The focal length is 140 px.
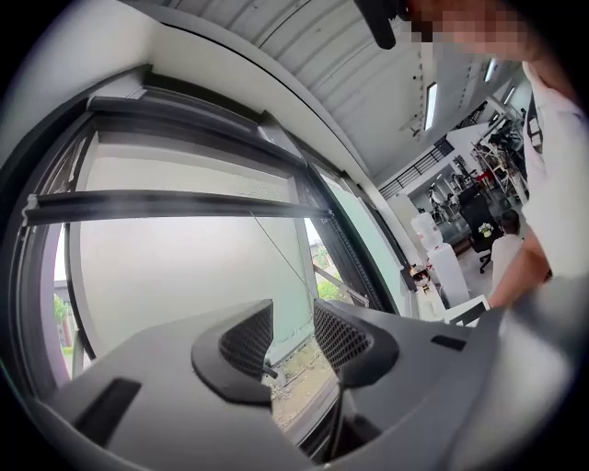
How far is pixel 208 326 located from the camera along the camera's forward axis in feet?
0.204

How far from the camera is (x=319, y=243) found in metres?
0.664

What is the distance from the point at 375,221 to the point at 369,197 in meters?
1.194

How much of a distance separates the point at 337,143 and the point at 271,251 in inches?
67.81

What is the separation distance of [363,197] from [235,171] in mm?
2113

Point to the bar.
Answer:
(166, 204)

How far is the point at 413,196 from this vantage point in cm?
399.7

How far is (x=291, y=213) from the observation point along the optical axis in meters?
0.376

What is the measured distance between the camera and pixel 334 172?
2.032m

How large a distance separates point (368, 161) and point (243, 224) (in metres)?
3.246

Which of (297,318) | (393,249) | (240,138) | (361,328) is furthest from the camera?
(393,249)

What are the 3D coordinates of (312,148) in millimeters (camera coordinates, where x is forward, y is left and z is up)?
(1493, -232, 1019)

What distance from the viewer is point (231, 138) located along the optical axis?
0.373 meters

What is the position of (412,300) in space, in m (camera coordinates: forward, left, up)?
(1.359, -1.542, -0.856)

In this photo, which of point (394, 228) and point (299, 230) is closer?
point (299, 230)

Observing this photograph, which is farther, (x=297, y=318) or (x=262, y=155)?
(x=297, y=318)

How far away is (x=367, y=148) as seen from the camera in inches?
86.73

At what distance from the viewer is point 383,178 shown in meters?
3.387
